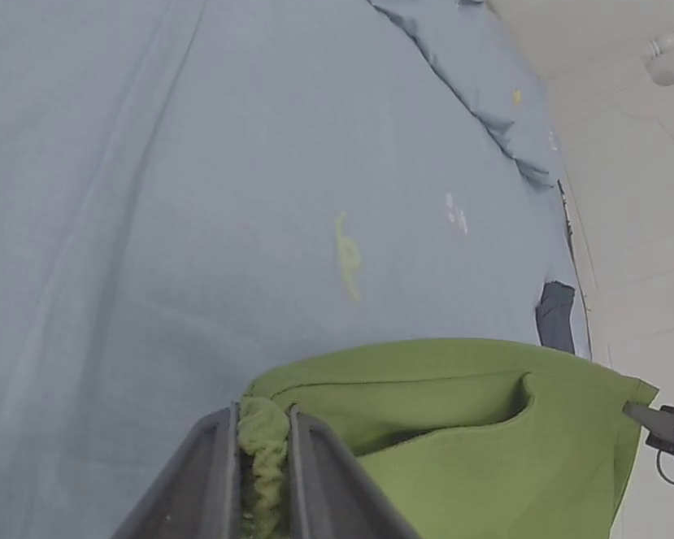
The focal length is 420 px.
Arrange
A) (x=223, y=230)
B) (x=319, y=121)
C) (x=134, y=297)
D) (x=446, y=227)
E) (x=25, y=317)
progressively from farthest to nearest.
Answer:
(x=446, y=227)
(x=319, y=121)
(x=223, y=230)
(x=134, y=297)
(x=25, y=317)

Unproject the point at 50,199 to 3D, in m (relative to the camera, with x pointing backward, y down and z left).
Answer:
(-0.117, -0.021, 0.093)

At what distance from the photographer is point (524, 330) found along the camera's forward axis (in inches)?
20.20

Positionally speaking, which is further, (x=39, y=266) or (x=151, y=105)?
(x=151, y=105)

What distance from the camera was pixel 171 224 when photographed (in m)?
0.16

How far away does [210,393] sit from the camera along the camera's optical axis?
0.16 meters

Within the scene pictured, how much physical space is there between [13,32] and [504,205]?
1.932 ft

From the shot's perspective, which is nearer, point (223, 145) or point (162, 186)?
point (162, 186)

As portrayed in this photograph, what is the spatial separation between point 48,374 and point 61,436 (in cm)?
1.9

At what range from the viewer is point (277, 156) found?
0.714 feet

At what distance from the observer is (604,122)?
107.8 cm

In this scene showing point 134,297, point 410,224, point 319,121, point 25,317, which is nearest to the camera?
point 25,317

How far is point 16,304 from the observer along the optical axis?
0.10 m

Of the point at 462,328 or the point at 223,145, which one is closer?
the point at 223,145

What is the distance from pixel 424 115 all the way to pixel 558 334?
0.43 metres

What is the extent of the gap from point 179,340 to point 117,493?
2.26 inches

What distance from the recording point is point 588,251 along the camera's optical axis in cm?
103.0

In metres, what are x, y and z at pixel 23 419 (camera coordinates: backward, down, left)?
(-0.099, 0.047, 0.087)

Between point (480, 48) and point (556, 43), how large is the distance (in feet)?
3.52

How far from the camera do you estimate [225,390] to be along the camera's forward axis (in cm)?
16.2

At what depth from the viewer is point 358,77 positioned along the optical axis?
0.32 metres

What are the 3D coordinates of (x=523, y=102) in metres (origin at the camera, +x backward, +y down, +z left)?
(-0.664, -0.271, -0.326)

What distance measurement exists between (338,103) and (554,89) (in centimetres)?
124.0
